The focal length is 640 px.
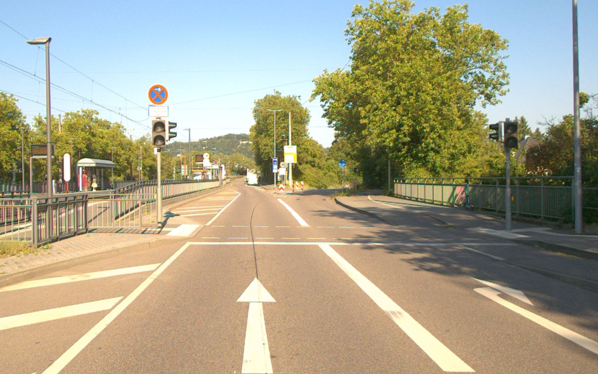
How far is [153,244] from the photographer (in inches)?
564

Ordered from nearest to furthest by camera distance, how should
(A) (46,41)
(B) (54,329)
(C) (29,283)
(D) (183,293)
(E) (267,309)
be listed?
(B) (54,329) → (E) (267,309) → (D) (183,293) → (C) (29,283) → (A) (46,41)

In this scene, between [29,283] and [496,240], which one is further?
[496,240]

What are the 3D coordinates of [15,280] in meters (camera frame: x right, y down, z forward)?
(-4.11, 1.29, 9.12)

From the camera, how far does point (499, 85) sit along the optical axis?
149 ft

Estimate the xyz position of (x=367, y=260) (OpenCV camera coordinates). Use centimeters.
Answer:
(130, 134, 1225)

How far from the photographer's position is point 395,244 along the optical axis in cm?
1524

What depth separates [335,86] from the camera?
4732 centimetres

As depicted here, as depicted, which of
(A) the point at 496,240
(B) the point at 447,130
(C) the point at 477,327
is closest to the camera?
(C) the point at 477,327

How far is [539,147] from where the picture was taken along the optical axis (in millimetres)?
23175

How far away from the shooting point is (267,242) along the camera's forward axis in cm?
1564

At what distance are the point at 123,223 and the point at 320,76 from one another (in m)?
32.9

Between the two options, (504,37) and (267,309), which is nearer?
(267,309)

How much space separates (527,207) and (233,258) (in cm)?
1318

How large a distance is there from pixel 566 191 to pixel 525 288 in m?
10.9

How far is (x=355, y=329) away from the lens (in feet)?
21.9

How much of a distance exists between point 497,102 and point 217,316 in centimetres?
4128

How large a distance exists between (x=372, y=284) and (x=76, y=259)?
5.19 metres

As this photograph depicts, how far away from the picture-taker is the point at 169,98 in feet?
60.2

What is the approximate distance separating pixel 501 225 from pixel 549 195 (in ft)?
5.56

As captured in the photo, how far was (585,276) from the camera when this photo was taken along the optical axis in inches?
389

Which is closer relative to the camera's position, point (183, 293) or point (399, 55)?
point (183, 293)

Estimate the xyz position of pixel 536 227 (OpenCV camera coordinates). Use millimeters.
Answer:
(7031, 1151, 19201)
